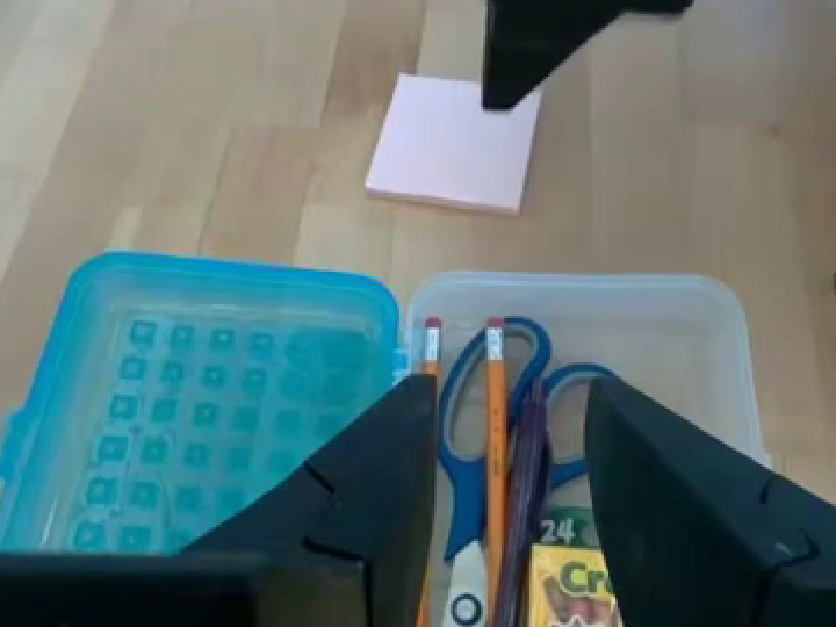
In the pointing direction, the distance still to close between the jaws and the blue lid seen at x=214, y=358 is 0.19 m.
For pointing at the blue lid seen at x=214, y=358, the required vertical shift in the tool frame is down.
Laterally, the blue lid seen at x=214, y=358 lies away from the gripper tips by 0.11 m to the left.
